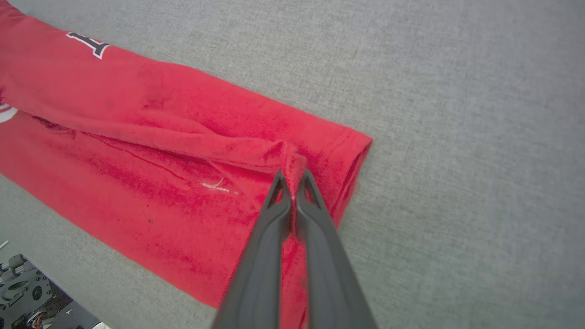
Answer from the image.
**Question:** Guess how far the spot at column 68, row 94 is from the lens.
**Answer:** approximately 7.5 in

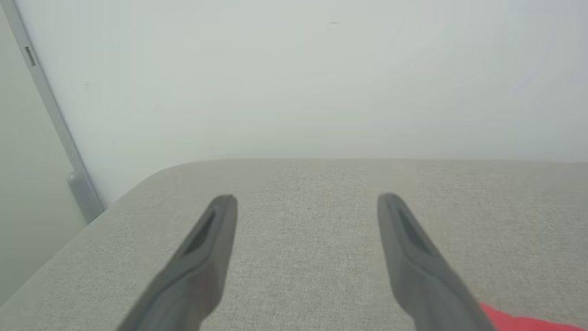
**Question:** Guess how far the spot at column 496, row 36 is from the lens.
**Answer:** approximately 21.5 in

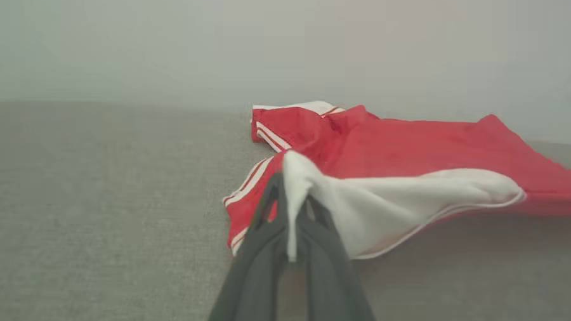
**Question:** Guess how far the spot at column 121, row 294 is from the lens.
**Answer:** approximately 7.9 in

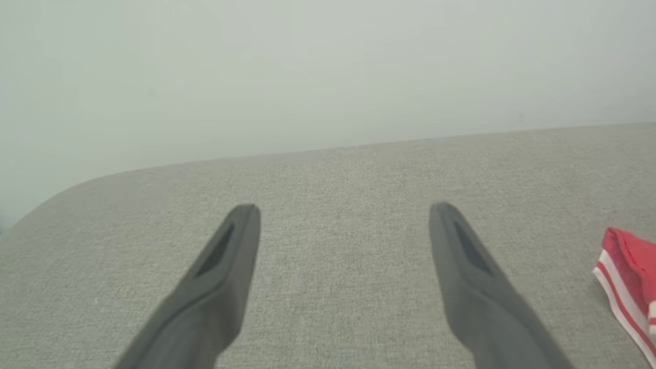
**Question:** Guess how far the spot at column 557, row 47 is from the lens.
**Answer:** approximately 24.4 in

